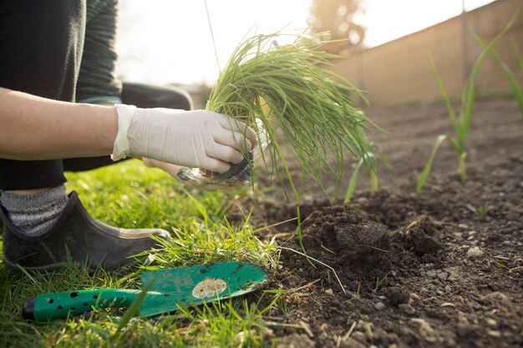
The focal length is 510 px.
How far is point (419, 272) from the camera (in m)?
0.638
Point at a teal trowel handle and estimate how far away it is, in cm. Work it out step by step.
Pixel: (75, 303)
Opposite edges: (23, 310), (140, 291)
Size in pixels = √((140 - 23)² + (310 - 291)²) = 119 px
True size ≈ 12.8 cm
Distance from the camera = focal length · true size / size in pixels = 510 · 12.8 / 119 = 54.9 cm
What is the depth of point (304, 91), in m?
0.608
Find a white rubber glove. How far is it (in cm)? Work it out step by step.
Pixel: (182, 138)
Opposite edges: (119, 131), (254, 144)
Size in pixels = √((254 - 119)² + (144 - 131)²) = 136 px
True size ≈ 16.4 cm
Distance from the camera = focal length · true size / size in pixels = 510 · 16.4 / 136 = 61.5 cm
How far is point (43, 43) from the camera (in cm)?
63.1
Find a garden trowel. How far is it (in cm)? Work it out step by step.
Pixel: (156, 294)
Opposite edges: (22, 312), (265, 275)
Size in pixels = √((265 - 22)² + (312 - 275)²) = 246 px
True size ≈ 27.7 cm
Distance from the camera = focal length · true size / size in pixels = 510 · 27.7 / 246 = 57.4 cm
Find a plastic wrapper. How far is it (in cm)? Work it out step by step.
Pixel: (230, 175)
Opposite edges: (189, 185), (268, 143)
Size in pixels = √((268 - 189)² + (185 - 143)²) = 89 px
True size ≈ 11.7 cm
Distance from the camera = focal length · true size / size in pixels = 510 · 11.7 / 89 = 67.0 cm
